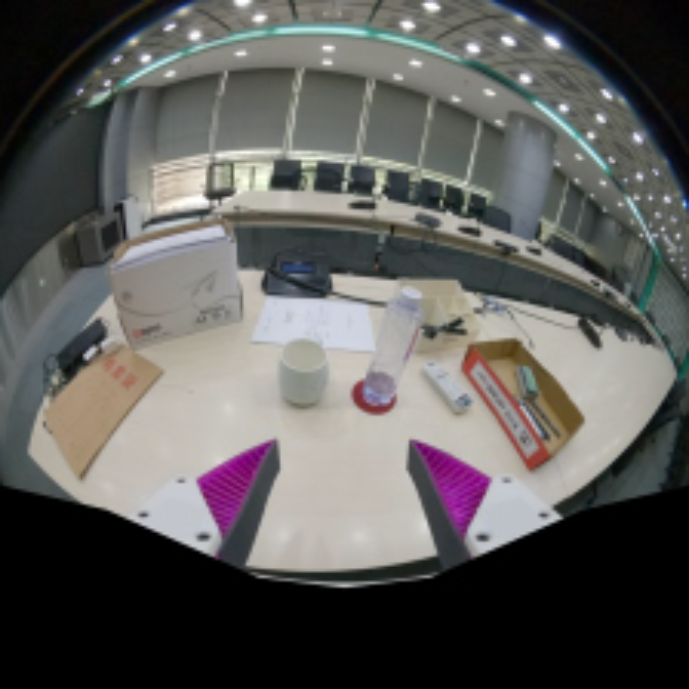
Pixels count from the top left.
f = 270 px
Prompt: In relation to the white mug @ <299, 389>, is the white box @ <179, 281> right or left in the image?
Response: left

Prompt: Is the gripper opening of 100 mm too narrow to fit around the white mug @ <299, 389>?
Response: No.

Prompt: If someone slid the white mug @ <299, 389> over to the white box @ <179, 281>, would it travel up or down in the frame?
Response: up

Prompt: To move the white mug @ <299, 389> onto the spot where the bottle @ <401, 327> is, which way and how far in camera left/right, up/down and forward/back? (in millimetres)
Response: right by 162, up by 102 and back by 45

